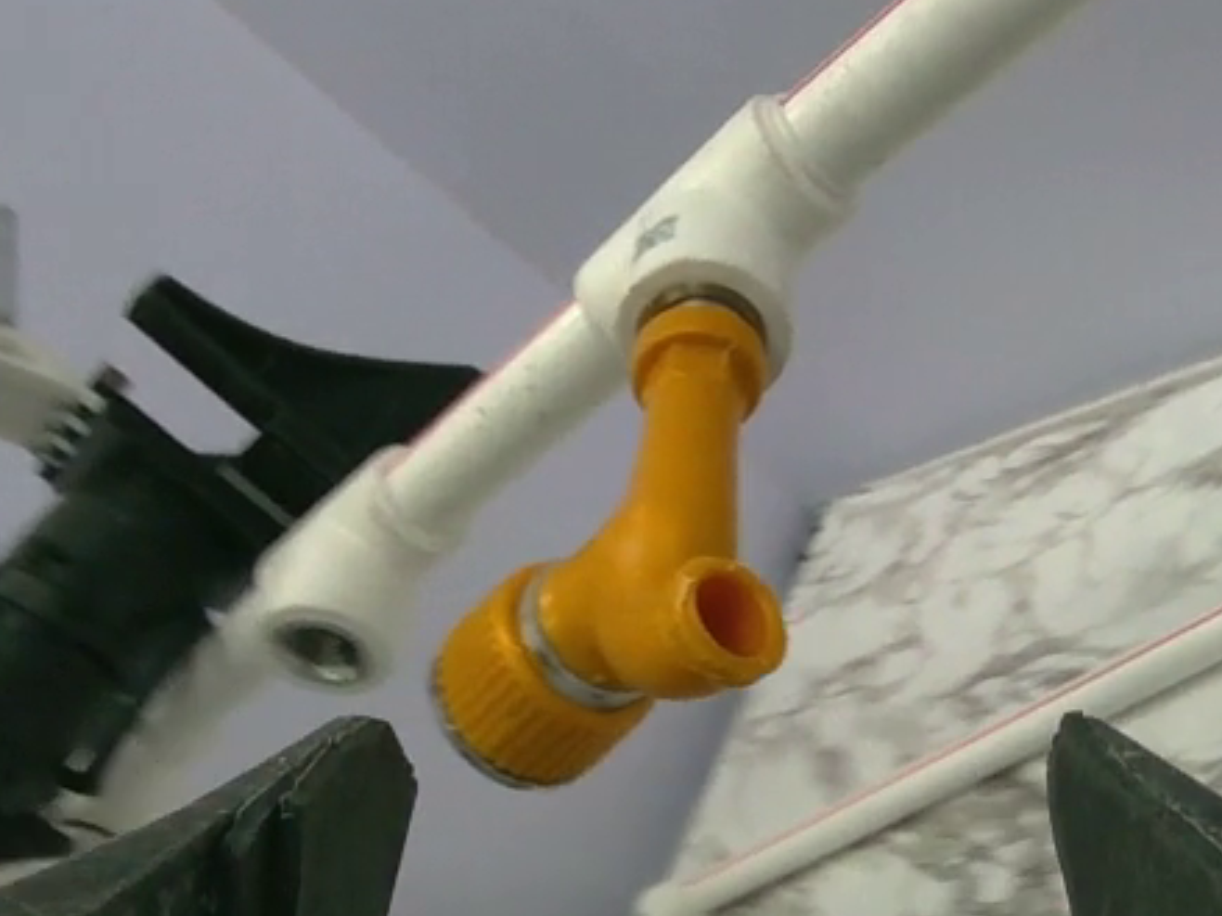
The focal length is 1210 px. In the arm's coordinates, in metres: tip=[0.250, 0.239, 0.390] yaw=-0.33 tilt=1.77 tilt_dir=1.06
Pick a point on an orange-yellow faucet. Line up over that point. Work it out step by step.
Orange-yellow faucet: at (616, 627)
Spot straight below the gripper: below the image
Offset right in the image ≈ -0.026 m
Offset up in the image ≈ 0.048 m
Image right, in the arm's axes = (cos(yaw), sin(yaw)) = (cos(-0.33), sin(-0.33)) = (0.946, -0.324)
Image up, in the arm's axes = (-sin(yaw), cos(yaw)) = (0.324, 0.946)
Move = offset right × image right + offset up × image up = -0.026 × (0.946, -0.324) + 0.048 × (0.324, 0.946) = (-0.009, 0.054) m
Target = tip + move = (0.250, 0.239) + (-0.009, 0.054) = (0.241, 0.293) m
Length of the move = √((-0.009)² + 0.054²) = 0.055 m
Lined up to begin with (within 0.02 m)? 0.055 ≥ 0.02, so no
